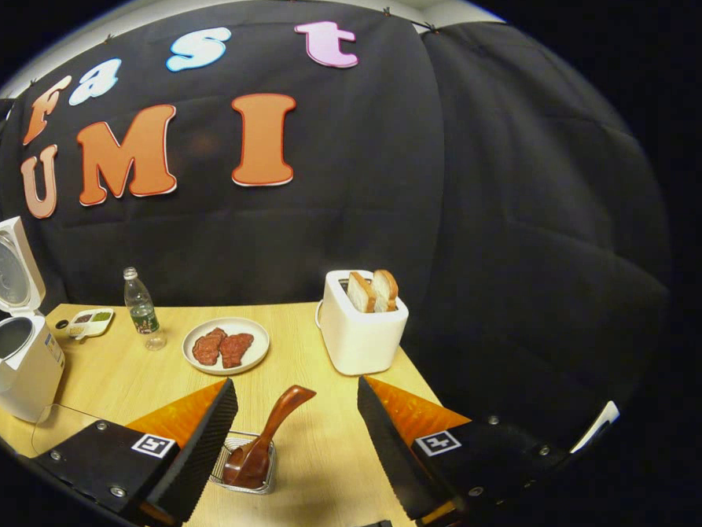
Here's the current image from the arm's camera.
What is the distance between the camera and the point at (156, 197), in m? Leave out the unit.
0.490
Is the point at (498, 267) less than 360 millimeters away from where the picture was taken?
No.
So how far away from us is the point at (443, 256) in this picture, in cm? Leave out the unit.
75.6
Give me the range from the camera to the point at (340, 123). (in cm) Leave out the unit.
57.7
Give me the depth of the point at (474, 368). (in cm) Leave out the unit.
60.8
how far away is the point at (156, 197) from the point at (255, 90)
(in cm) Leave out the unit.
41.9
